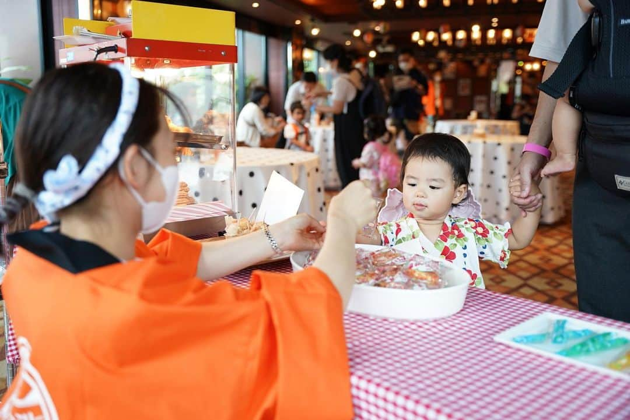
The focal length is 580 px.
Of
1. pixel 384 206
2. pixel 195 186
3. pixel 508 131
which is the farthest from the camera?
pixel 508 131

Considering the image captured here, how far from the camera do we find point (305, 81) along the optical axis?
865cm

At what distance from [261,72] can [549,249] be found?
399 inches

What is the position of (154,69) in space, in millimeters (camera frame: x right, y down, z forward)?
(-632, -555, 2285)

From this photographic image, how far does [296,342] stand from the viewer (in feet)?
3.18

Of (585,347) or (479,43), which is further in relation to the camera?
(479,43)

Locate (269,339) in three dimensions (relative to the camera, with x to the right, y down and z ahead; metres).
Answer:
(-0.08, 0.22, 1.00)

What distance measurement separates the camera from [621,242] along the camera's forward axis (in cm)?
170

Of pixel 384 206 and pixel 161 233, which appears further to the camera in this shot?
pixel 384 206

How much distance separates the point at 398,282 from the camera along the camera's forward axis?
1276 millimetres

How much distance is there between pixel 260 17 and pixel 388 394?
13.2 meters

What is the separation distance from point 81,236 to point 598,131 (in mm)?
1305

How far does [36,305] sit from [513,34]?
1664 cm

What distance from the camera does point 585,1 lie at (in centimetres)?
155

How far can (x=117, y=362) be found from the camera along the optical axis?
918 mm

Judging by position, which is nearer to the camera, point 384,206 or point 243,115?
point 384,206

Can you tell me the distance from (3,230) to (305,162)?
2646mm

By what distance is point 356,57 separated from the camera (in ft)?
61.5

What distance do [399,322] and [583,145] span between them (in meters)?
0.89

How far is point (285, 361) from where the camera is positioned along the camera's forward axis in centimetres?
96

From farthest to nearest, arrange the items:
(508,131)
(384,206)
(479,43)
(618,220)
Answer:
(479,43) → (508,131) → (384,206) → (618,220)

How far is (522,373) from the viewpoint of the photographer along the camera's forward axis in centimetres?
101

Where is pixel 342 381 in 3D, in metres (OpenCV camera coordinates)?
(0.05, 0.29, 0.98)
